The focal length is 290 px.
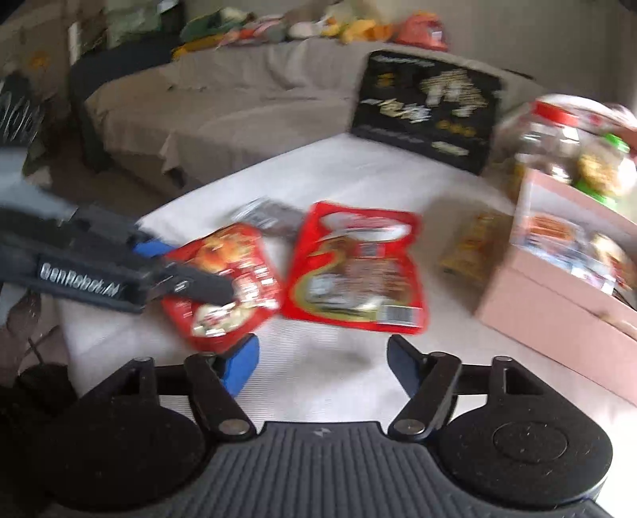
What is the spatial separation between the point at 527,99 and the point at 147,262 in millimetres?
1089

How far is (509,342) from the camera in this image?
0.180 metres

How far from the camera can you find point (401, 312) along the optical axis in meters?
0.184

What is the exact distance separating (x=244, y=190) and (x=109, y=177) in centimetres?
187.3

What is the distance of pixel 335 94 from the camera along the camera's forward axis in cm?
106.2

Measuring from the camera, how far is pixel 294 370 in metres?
0.166

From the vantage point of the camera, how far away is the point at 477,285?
0.722ft

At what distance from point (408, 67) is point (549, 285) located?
0.409 metres

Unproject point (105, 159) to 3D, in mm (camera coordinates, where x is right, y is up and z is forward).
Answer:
(-1525, 764, 1576)

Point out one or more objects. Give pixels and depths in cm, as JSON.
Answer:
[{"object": "box wall", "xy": [557, 314], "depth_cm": 14.9}]

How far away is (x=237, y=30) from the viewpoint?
124.6 centimetres

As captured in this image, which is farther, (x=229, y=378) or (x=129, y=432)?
(x=229, y=378)

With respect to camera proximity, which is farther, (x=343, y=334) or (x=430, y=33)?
(x=430, y=33)

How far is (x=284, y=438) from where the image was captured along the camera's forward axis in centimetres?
5.1

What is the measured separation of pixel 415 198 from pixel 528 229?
0.135 meters

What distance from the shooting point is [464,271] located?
0.713 feet

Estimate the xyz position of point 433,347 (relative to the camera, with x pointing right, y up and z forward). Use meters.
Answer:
(0.073, -0.051, 0.179)

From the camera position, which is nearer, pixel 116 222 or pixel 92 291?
pixel 92 291
